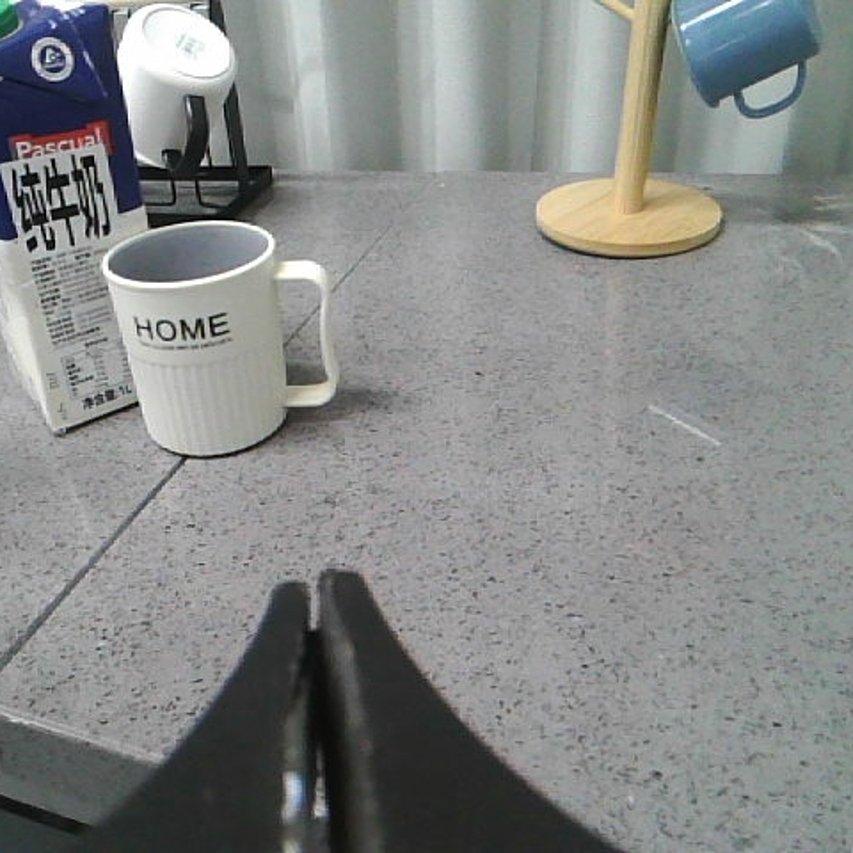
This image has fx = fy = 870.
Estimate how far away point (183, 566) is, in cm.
37.0
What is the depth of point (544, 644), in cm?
31.6
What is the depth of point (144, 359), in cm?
41.4
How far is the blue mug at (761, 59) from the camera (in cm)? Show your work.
Actual size ~ 7.1 cm
Edges: (685, 59), (805, 59)
Size in the image = 805 - 685 = 120 px
Distance from the camera = focal length * actual size / size in the image = 870 * 7.1 / 120 = 51.5 cm
